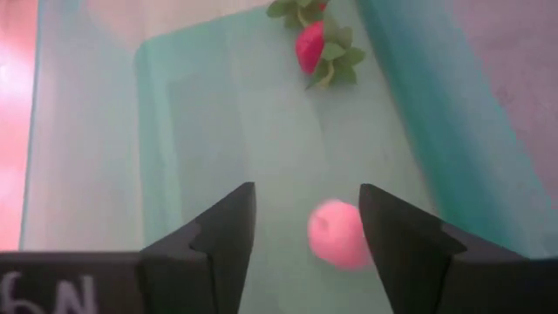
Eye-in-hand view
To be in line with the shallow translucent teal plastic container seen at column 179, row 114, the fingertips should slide 0.078 metres to the left.
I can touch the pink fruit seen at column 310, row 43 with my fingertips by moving 0.009 metres to the right, 0.060 metres up and 0.085 metres forward.
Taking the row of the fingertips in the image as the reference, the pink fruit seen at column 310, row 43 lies above it.
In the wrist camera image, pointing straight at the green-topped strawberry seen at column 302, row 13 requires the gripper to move up.
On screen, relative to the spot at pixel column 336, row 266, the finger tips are higher.
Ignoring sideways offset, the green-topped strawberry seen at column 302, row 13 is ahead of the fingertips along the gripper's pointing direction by 0.109 metres.
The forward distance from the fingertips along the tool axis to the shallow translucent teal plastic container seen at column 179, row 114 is 0.094 metres.
